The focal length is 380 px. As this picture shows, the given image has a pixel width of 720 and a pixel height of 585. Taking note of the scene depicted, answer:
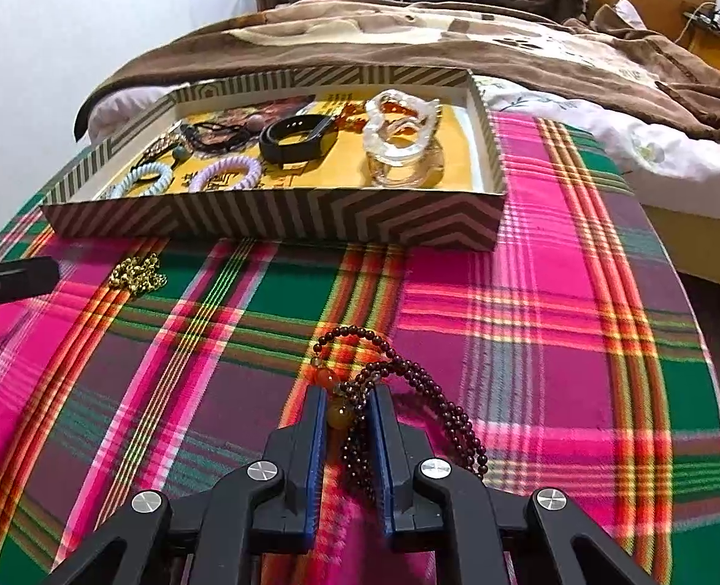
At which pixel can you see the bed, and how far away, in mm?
[469,44], 704 mm

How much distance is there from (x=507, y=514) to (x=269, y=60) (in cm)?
81.6

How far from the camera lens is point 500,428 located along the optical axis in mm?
124

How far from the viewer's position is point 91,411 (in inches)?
5.29

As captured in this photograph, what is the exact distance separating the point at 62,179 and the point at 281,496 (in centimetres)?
31.1

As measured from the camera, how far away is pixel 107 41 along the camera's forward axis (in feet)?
3.504

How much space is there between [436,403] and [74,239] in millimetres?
279

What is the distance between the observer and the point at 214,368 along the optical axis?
5.87 inches

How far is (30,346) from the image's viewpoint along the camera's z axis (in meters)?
0.161

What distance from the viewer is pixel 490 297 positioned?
166 mm

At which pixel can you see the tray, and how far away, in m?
(284, 218), 0.188 m

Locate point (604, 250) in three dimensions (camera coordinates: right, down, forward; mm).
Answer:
(140, -25, 182)

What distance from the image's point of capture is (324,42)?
754mm

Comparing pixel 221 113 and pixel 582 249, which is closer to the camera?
pixel 582 249

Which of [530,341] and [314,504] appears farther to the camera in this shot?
[530,341]

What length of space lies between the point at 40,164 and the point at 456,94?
4.819 ft

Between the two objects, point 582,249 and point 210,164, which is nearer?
point 582,249

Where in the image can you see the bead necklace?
(396, 381)

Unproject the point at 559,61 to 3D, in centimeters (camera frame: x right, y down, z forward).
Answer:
(47.8, -55.0, 67.9)

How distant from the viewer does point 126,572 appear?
0.137 ft
